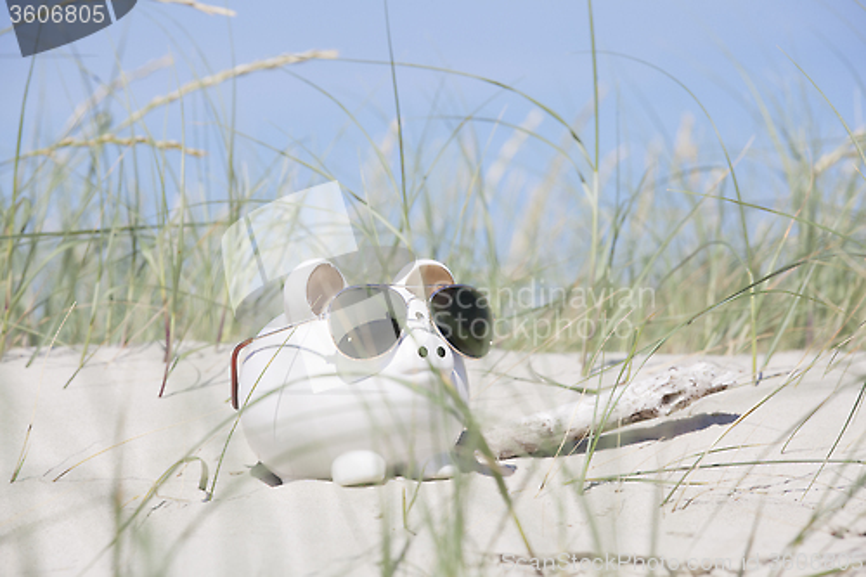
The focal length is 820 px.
Longest visible extent of the sunglasses located at (x=388, y=323)?

That's around 0.191 m.

Tell me the width of the piggy bank located at (x=361, y=376) in the real world.

Just about 0.201 m.

Tell me the width of the dark sunglass lens located at (x=366, y=321) in the real world.

About 0.058 m, judging by the image.

